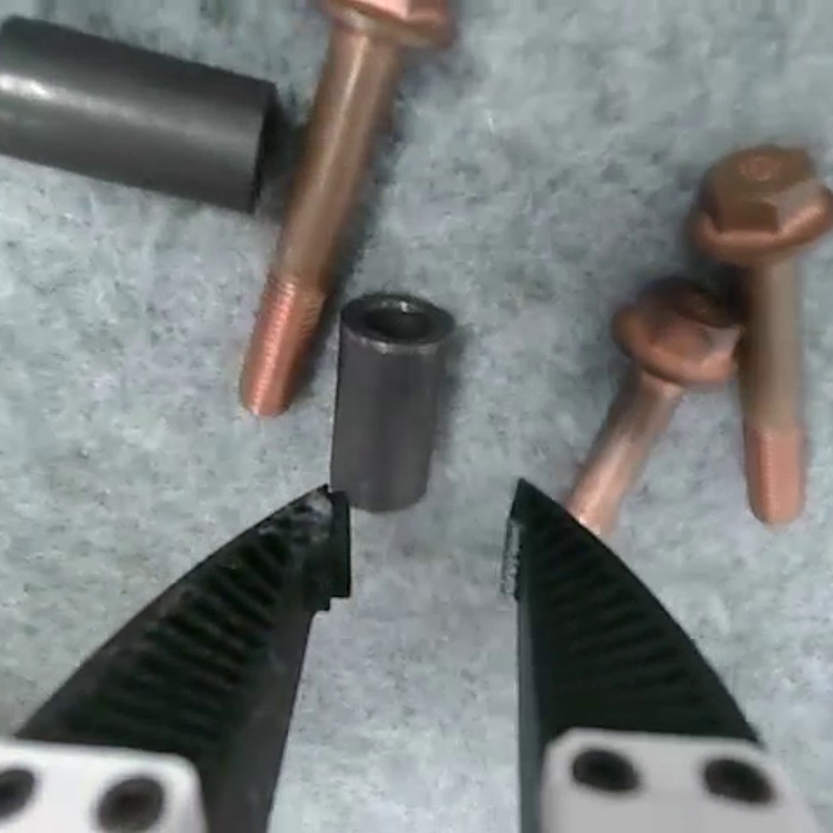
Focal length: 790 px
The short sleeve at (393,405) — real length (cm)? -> About 4.0 cm.
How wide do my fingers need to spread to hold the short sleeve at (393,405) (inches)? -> I'd say 0.8 in.
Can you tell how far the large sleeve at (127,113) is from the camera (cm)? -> About 10.1 cm from the camera.
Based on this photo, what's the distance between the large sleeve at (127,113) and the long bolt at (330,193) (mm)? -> About 28 mm.
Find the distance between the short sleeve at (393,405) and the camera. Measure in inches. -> 5.1 in.
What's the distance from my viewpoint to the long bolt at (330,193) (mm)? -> Around 110 mm.
